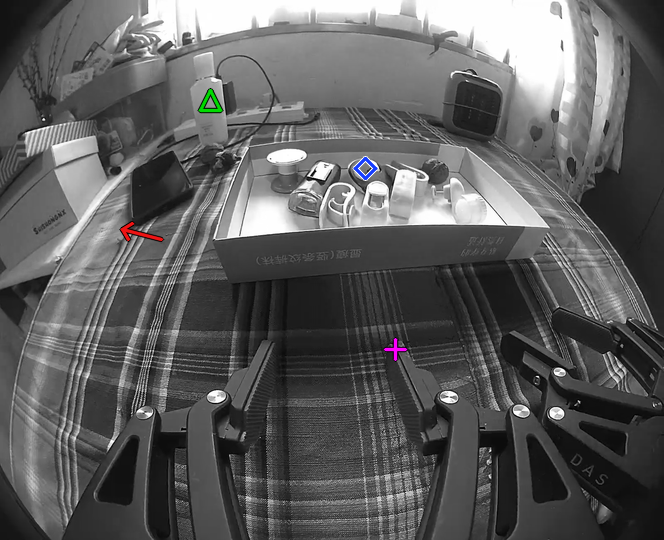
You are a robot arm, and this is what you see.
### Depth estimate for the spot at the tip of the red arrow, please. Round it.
20 centimeters

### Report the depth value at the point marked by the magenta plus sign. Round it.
10 centimeters

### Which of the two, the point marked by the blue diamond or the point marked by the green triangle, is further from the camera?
the point marked by the green triangle

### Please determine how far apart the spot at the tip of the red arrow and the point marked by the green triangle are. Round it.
22 centimeters

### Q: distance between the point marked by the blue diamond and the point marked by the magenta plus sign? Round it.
16 centimeters

